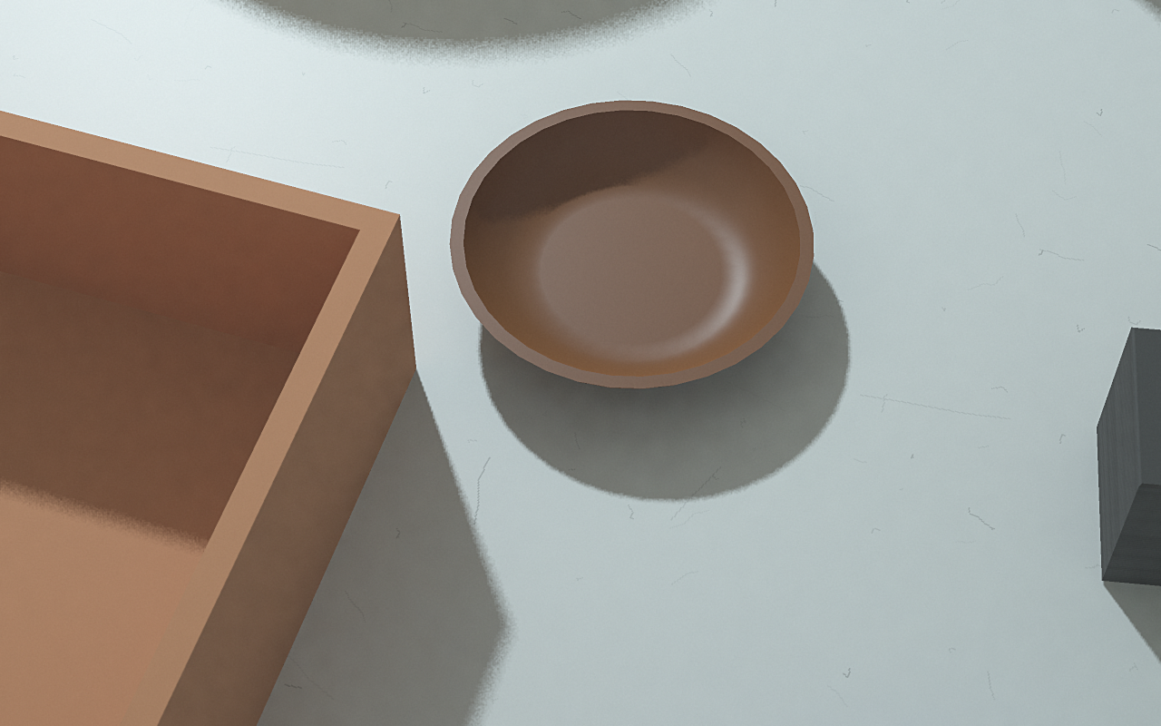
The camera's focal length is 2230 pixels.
**How wide does the hand have to open to take the bowl, in inches? Answer in JSON.**
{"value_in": 3.1}

